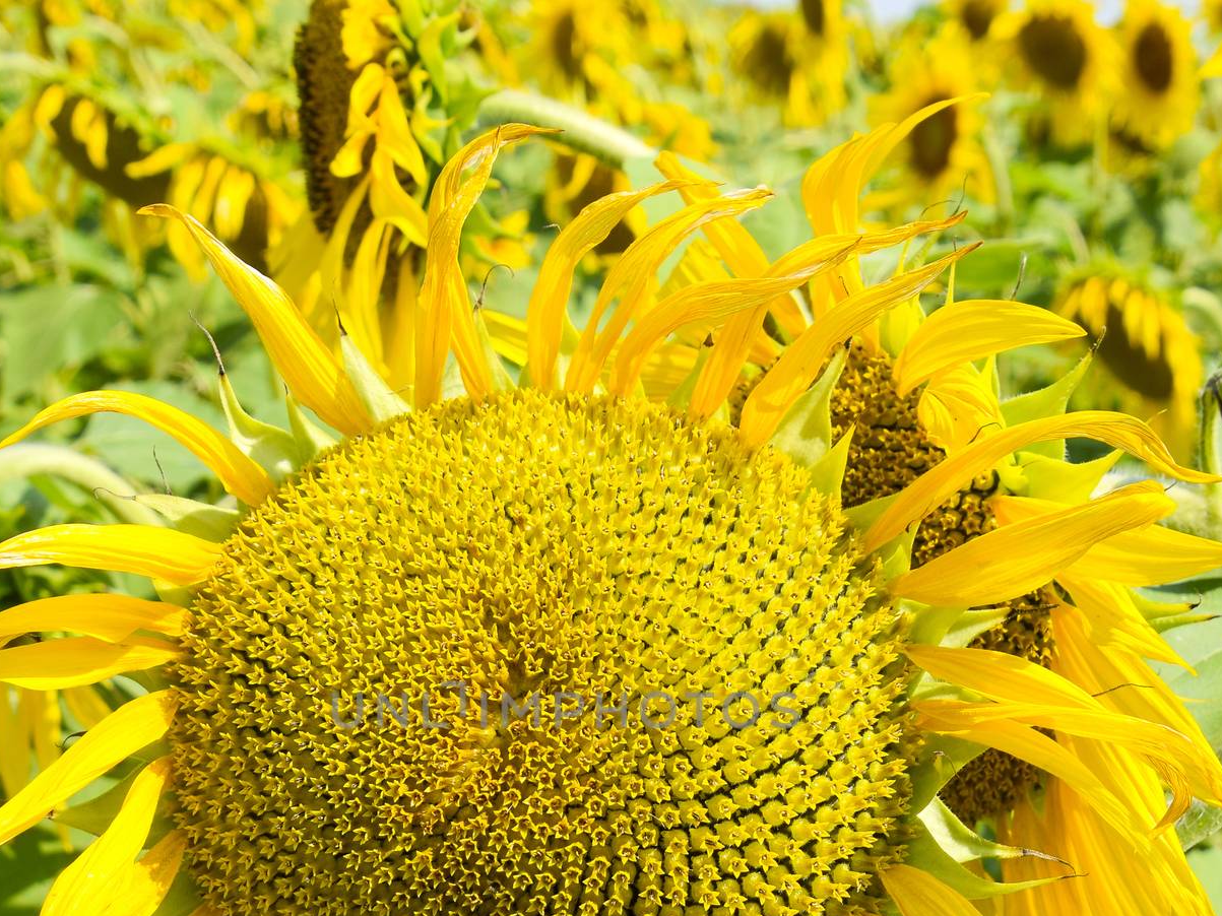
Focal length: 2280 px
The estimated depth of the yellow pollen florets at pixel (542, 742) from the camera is 0.449 meters.
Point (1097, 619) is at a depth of 0.472 meters.
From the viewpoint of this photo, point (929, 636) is 0.459 meters away.
